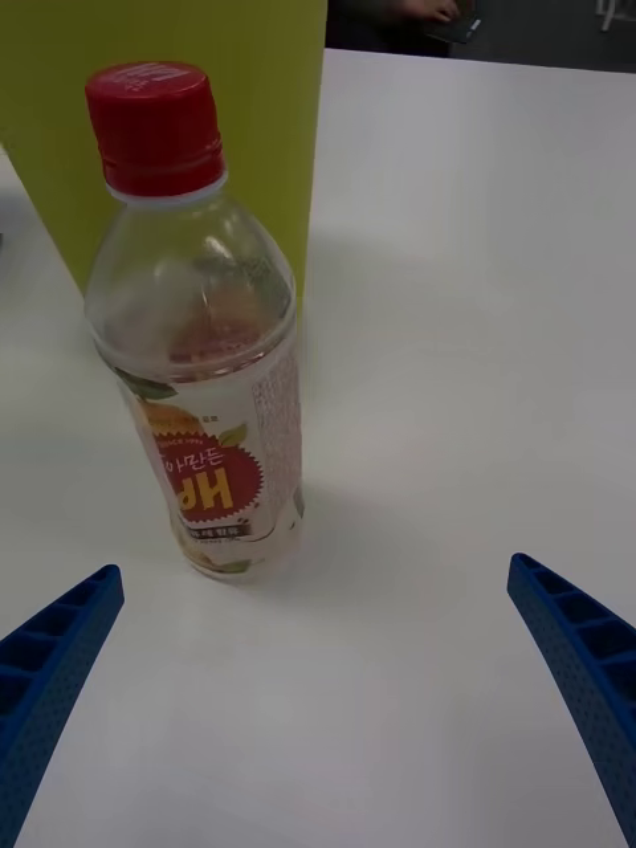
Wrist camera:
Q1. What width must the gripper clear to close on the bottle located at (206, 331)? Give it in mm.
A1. Measured across, the bottle located at (206, 331) comes to 63 mm.

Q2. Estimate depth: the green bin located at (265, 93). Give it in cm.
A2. Relative to the camera, the green bin located at (265, 93) sits at a depth of 24.6 cm.

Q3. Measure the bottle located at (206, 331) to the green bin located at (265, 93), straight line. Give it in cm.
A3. Going straight from the bottle located at (206, 331) to the green bin located at (265, 93) covers 16.5 cm.

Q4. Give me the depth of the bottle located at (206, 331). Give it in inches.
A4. The bottle located at (206, 331) appears at a camera distance of 5.8 in.

